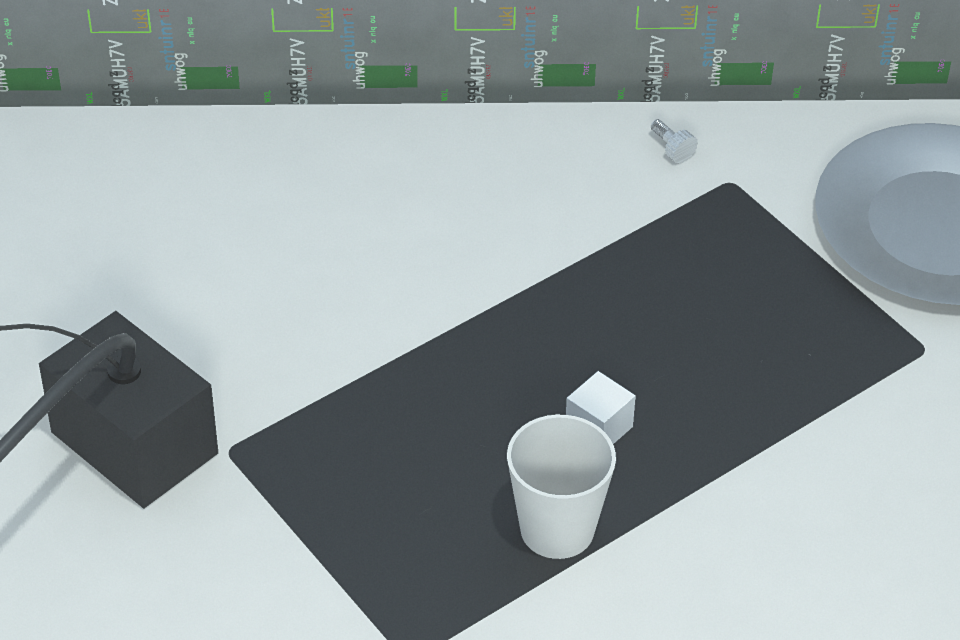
[INFO] the cube near 603,405 camera depth: 1.92 metres
[INFO] the cup near 560,470 observed depth: 1.88 metres
[INFO] nearer to lens (pixel 564,424 / the bolt near 676,141): pixel 564,424
[INFO] pixel 55,377 distance to camera: 1.87 metres
